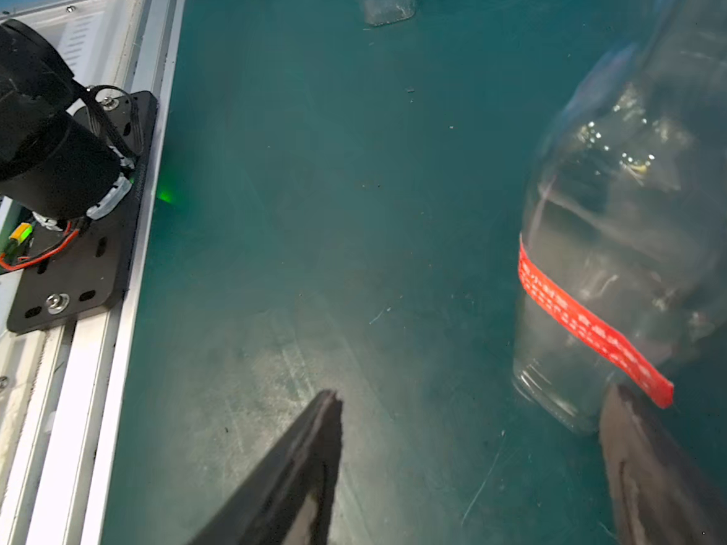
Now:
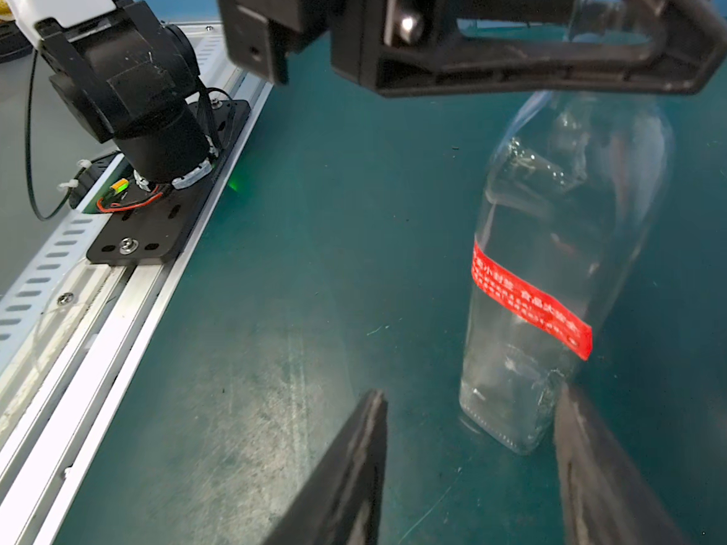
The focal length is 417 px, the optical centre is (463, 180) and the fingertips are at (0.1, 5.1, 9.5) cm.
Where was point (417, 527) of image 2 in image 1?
[476, 503]
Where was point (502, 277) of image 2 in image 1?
[553, 292]
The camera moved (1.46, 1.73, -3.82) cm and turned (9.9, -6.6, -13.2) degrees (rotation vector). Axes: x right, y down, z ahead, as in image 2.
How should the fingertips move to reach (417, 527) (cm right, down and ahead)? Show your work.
In image 1: (476, 503)
Lens distortion: small
Corrected for the turn = (476, 503) rotated by (-9.9, 6.6, 13.2) degrees = (434, 636)
Disparity in y = 636 - 527 = 109 px
Pixels from centre = 636 - 180 = 456 px
Depth = (focal length * move down - pixels from centre * move ahead) / disparity = (417 * 1.73 - 456 * (-3.82)) / 109 = (721.41 - (-1741.92)) / 109 = 2463.33 / 109 = 22.6 cm
Right of the camera ≈ -2.5 cm
Down from the camera ≈ 17.6 cm
Offset = (right, down, depth) - fingertips = (-2.5, 17.6, 22.6) - (0.1, 5.1, 9.5) = (-2.6, 12.5, 13.1) cm
If I closed now, would that point be between the fingertips? no
